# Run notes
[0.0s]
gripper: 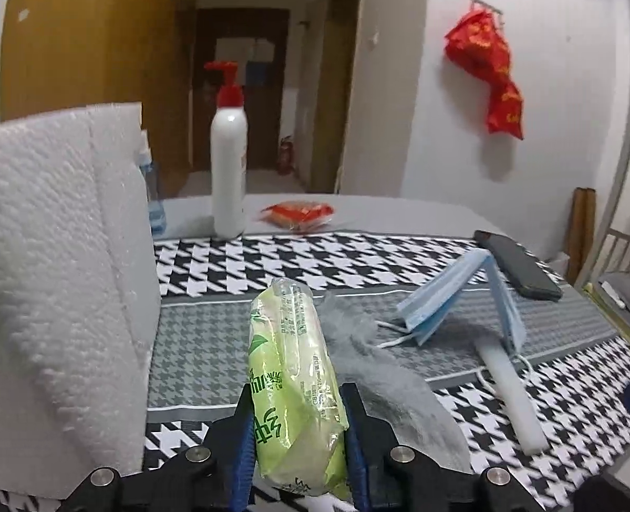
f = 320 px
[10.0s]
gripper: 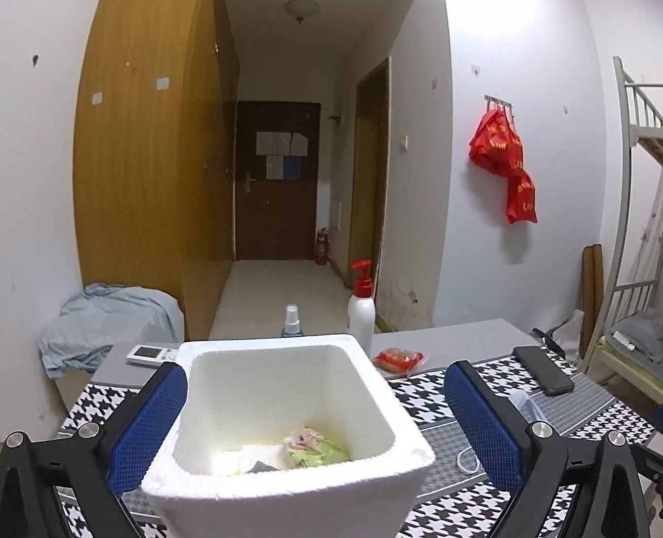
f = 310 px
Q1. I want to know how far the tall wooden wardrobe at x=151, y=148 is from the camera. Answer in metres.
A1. 1.165

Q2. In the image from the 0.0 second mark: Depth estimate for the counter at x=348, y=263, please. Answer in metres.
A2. 0.340

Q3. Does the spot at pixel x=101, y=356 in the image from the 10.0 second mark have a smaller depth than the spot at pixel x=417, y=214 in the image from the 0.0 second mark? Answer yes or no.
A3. No

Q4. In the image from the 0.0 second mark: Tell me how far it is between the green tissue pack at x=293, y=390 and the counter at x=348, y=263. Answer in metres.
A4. 0.250

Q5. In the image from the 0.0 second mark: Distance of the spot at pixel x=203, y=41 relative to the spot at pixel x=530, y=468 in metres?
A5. 4.076

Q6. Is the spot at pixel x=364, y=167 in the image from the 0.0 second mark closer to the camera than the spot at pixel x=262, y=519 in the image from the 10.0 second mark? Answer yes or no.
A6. No

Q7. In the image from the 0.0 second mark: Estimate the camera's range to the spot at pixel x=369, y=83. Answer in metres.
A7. 1.655

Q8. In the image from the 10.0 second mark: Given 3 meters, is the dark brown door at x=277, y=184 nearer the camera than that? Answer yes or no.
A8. No

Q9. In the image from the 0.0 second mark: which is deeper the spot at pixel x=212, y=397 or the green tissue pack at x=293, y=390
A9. spot at pixel x=212, y=397

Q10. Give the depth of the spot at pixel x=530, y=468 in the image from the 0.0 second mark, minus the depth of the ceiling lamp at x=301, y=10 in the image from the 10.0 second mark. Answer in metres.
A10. -1.780

